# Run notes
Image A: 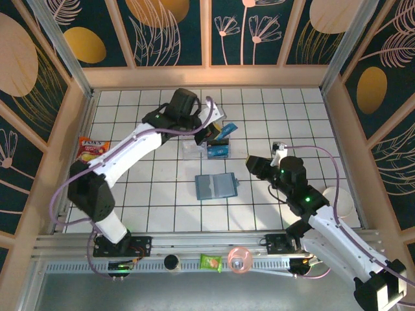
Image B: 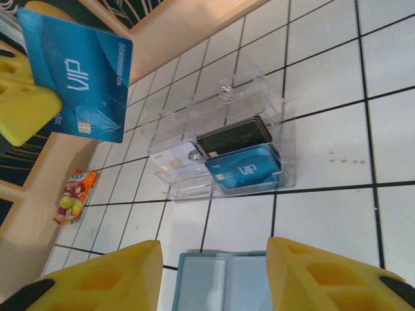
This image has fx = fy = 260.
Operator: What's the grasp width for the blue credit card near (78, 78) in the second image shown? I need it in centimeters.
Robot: 5.3
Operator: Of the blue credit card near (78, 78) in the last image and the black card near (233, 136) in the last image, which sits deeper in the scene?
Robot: black card
